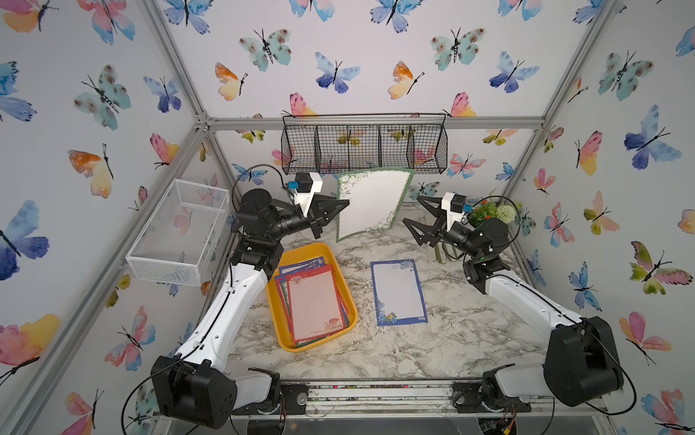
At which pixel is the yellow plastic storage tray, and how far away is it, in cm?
(315, 251), 99.9 cm
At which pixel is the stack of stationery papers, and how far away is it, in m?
(309, 293), 1.295 m
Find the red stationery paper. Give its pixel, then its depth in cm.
(311, 292), 130.1 cm
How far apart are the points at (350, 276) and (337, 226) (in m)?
0.366
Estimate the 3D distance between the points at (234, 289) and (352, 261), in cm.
60.1
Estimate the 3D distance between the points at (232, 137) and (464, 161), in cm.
90.2
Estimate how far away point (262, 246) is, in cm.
54.9
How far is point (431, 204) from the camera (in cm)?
125.1
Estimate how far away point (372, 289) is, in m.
0.968
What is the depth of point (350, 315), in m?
0.902
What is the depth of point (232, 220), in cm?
122.1
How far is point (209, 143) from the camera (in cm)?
100.3
